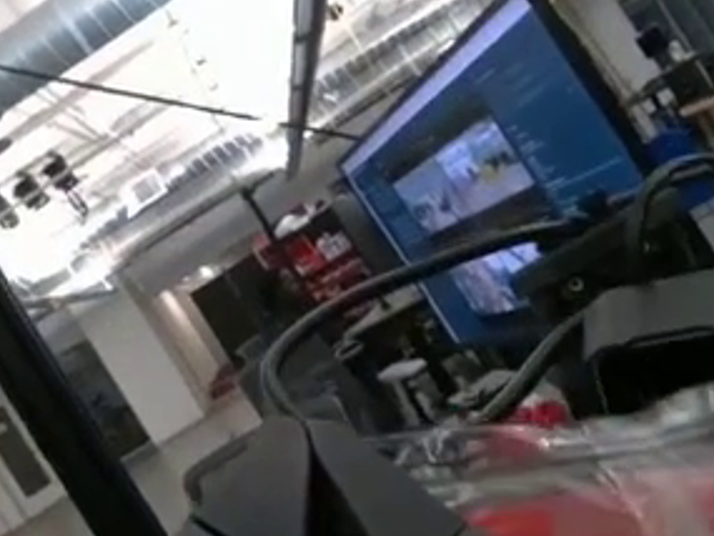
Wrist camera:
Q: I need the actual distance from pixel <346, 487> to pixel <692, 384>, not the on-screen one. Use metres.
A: approx. 0.179 metres
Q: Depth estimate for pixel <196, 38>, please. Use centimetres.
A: approx. 473.6 centimetres
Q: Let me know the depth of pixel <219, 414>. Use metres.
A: approx. 4.896 metres
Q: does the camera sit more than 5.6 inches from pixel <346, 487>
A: no
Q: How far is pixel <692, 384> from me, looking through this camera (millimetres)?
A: approx. 237 millimetres
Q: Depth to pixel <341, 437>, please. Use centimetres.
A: approx. 10.0 centimetres
